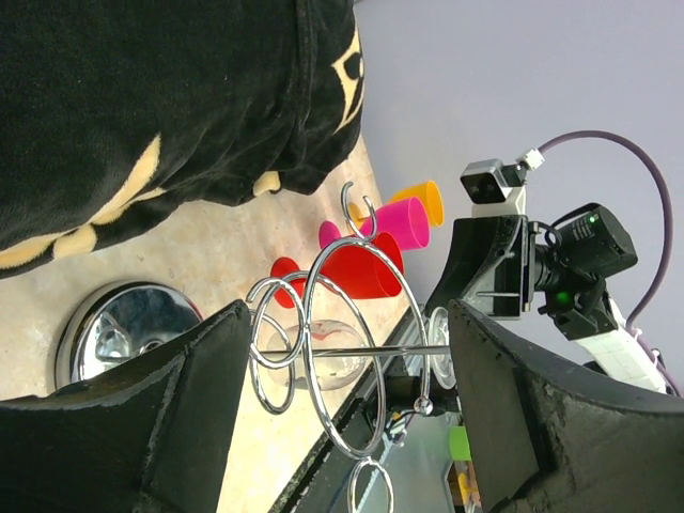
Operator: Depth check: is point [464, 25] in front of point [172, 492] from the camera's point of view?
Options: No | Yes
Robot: No
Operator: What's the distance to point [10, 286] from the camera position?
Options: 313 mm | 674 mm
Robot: 313 mm
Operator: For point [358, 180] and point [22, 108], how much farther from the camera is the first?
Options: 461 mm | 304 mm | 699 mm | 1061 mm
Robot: 699 mm
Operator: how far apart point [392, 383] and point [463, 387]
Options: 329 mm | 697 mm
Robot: 697 mm
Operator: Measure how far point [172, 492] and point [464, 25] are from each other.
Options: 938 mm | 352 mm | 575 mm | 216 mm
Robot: 938 mm
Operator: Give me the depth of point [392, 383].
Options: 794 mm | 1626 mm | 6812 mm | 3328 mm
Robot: 794 mm
